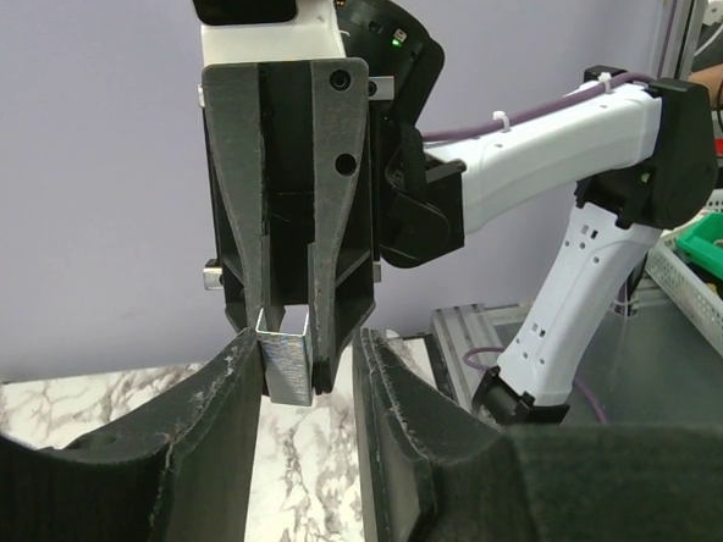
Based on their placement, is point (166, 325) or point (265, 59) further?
point (166, 325)

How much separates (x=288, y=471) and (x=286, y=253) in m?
0.502

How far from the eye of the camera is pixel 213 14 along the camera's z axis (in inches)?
8.10

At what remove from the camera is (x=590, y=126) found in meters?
0.384

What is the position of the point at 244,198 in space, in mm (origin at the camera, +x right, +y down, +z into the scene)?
(-41, -25, 184)

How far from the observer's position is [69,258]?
759mm

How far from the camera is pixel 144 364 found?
0.882 meters

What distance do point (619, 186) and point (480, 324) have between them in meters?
0.435

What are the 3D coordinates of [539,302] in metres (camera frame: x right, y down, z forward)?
(0.172, 0.030, 0.520)

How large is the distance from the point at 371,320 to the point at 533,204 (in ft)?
1.006

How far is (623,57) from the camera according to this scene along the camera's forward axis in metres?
0.679

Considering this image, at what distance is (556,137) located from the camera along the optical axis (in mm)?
375

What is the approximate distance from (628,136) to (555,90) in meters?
0.326

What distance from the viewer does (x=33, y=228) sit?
729mm

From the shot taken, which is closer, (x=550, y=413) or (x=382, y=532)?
(x=382, y=532)

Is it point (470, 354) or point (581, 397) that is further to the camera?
point (470, 354)

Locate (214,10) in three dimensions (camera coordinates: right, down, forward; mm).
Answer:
(-58, -102, 204)

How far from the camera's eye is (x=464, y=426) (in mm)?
80

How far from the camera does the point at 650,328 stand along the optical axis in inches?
31.84

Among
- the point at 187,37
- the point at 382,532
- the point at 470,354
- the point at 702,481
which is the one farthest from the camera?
the point at 470,354

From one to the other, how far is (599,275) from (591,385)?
0.307 metres

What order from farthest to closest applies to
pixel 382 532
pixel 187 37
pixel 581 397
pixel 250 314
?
pixel 581 397
pixel 187 37
pixel 250 314
pixel 382 532

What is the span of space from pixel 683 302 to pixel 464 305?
0.324 metres
